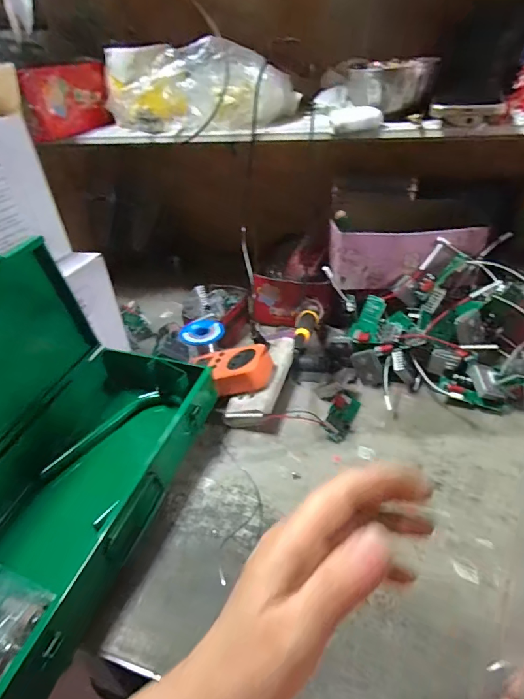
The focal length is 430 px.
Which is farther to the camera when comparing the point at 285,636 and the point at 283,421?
the point at 283,421

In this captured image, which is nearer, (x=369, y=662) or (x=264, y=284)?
(x=369, y=662)

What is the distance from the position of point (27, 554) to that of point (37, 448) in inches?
4.27

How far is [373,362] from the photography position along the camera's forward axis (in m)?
0.563

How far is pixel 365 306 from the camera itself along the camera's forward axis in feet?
2.015

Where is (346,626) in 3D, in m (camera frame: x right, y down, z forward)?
(0.068, 0.223, 0.346)

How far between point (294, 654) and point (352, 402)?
0.397 metres

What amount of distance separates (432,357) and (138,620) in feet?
1.423

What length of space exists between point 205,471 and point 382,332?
0.290m

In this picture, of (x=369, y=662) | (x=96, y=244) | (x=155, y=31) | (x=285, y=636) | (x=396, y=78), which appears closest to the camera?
(x=285, y=636)

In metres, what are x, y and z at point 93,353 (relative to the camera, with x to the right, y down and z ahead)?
(-0.219, 0.005, 0.556)

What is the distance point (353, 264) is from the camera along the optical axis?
612 mm

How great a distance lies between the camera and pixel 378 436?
0.511m

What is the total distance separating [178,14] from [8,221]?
0.453 m

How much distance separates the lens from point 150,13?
26.95 inches

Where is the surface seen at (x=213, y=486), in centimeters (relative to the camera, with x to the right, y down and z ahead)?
(-5.4, 15.2, 47.5)

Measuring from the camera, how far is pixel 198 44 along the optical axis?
52.2 centimetres

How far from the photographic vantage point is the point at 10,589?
1.225ft

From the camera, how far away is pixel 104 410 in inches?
22.27

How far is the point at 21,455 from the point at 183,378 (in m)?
0.188

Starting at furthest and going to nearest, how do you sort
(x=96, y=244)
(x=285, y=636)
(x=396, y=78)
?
(x=96, y=244) → (x=396, y=78) → (x=285, y=636)

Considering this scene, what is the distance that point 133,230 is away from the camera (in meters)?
0.883

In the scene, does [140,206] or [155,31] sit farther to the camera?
[140,206]
